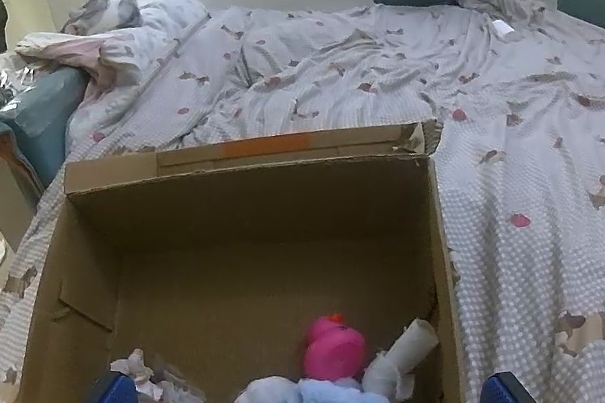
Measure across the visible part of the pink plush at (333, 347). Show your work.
Physical size: about 4.4 cm
Edges: (304, 345), (367, 350)
Size in pixels = sqrt((367 - 304)^2 + (350 - 345)^2) = 63 px
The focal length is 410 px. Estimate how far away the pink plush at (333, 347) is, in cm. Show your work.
Distance = focal length * physical size / size in pixels = 410 * 4.4 / 63 = 28.6 cm
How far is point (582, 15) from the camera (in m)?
0.986
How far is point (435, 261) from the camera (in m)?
0.245
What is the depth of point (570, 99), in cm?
63.5
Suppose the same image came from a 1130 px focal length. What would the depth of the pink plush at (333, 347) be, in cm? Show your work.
Distance = focal length * physical size / size in pixels = 1130 * 4.4 / 63 = 78.9 cm
